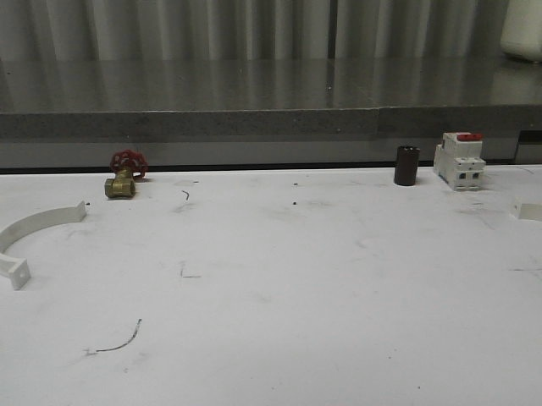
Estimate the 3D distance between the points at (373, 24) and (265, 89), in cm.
37.4
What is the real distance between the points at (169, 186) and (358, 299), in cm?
34.7
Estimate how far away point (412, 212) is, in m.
0.522
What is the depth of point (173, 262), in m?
0.427
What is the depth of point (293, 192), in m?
0.586
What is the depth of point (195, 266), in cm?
42.1
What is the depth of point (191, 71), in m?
1.290
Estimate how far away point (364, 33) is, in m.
1.256
